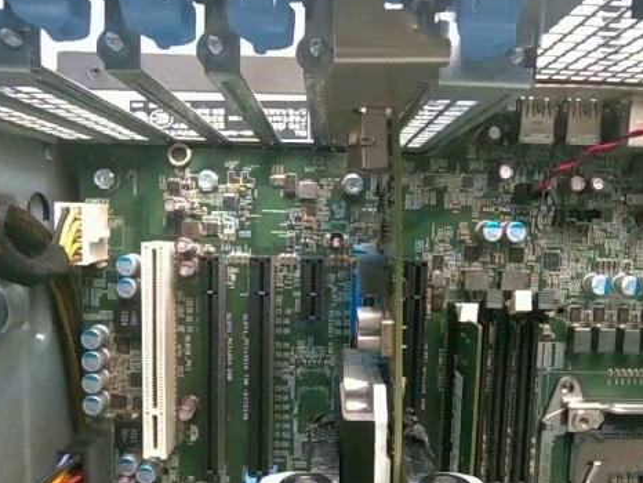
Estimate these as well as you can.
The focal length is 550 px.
Is the distance from the camera to the open processor socket located at (622, 453) smaller than the distance from the camera to the surface at (13, 460)? nope
how far away is the motherboard located at (313, 211) from the camera in this shot
I need it in inches. 8.7
Depth of the surface at (264, 14) from the viewer? I need it in inches. 4.0
Say whether the surface at (461, 185) is located less than 5 inches from the camera that shot this. nope
What's the depth to the surface at (622, 24)? I need it in inches. 5.1
From this vantage point, how far off is the surface at (257, 101)? I need it in inches. 5.8
What's the range from the camera to the surface at (469, 207)? I need it in inches. 8.7
